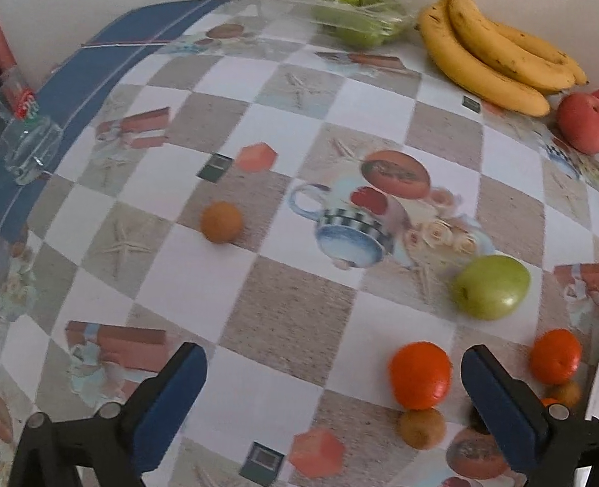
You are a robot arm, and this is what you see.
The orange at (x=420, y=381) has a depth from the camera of 5.1in.
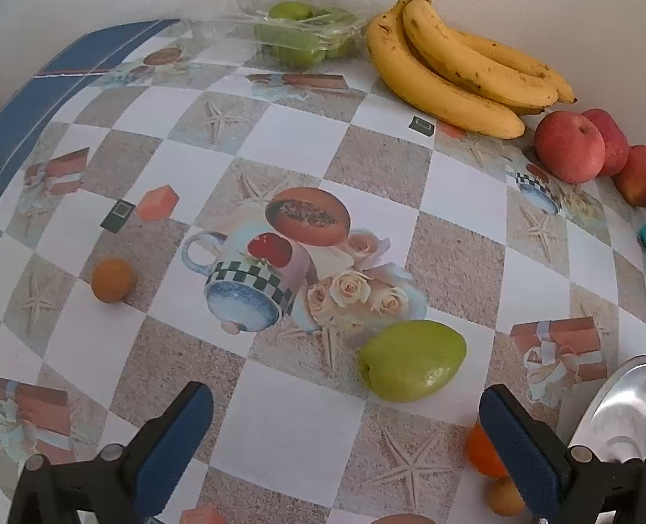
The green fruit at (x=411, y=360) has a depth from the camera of 5.2in.
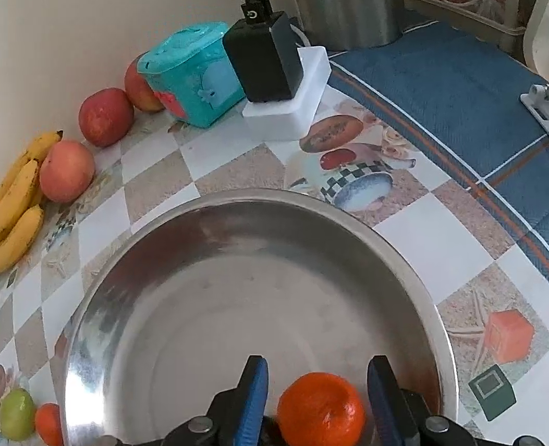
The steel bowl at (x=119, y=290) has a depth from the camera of 7.9in.
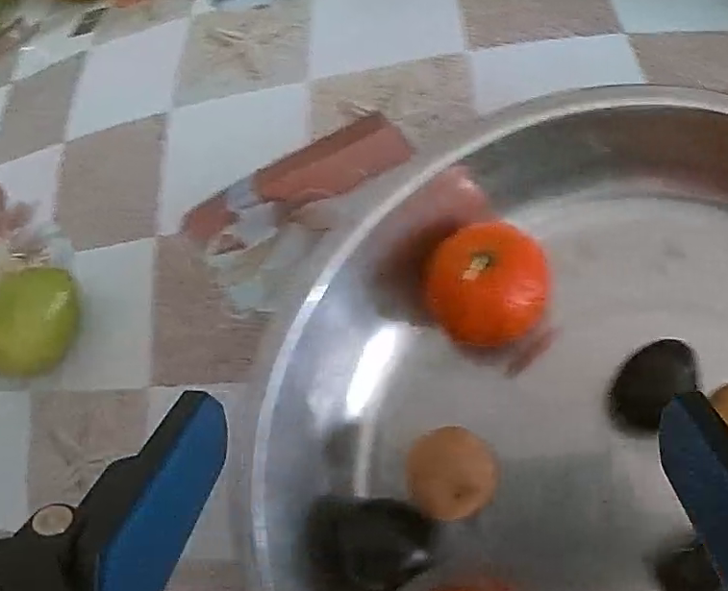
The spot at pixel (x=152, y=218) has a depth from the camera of 9.2in.
